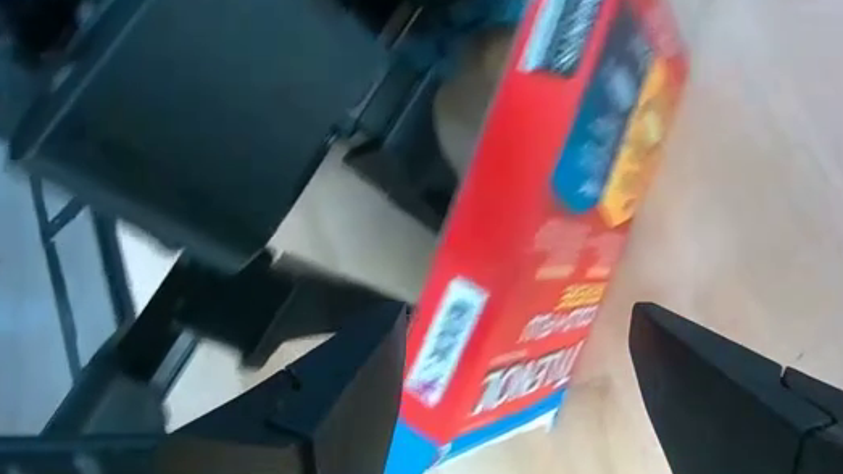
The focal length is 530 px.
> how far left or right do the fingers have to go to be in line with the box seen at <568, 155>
9 millimeters to the right.
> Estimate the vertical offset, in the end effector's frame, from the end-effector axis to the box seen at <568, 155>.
33 millimeters up.
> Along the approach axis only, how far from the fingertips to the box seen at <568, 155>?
About 22 millimeters.
